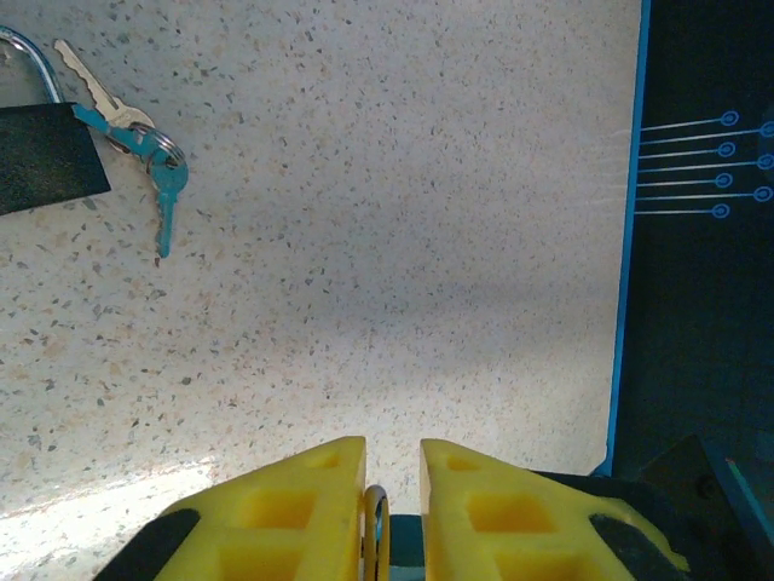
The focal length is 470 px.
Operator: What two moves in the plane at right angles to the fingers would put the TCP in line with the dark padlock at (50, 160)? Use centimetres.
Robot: 10.2 cm to the left and 4.4 cm up.
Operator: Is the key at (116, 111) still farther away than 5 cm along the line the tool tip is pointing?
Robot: yes
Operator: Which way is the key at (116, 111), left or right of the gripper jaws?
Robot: It's left for the key at (116, 111).
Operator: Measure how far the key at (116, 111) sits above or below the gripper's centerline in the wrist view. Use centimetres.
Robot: 5.5 cm up in the tool frame.
